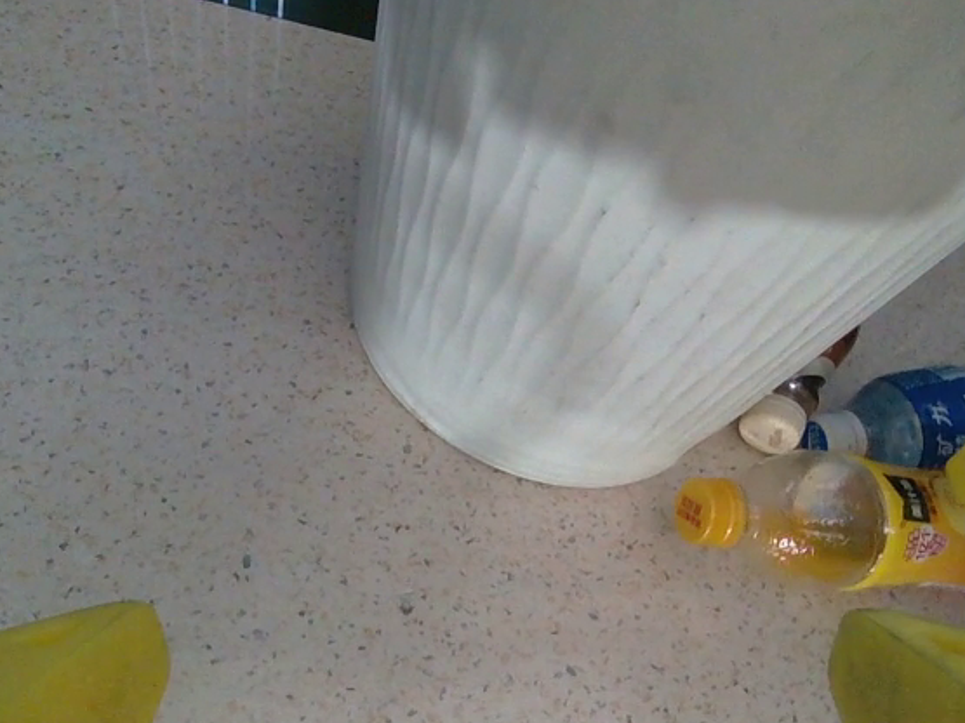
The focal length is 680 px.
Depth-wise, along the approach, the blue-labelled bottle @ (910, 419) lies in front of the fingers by 25 cm.
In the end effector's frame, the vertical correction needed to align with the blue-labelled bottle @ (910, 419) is 10 cm down.
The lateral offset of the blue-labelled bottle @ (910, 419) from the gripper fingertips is 22 cm right.
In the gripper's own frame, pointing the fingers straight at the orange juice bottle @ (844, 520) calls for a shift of 15 cm right and 11 cm down.
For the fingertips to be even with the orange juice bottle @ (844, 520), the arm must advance 18 cm.
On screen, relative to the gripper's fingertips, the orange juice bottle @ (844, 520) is higher.
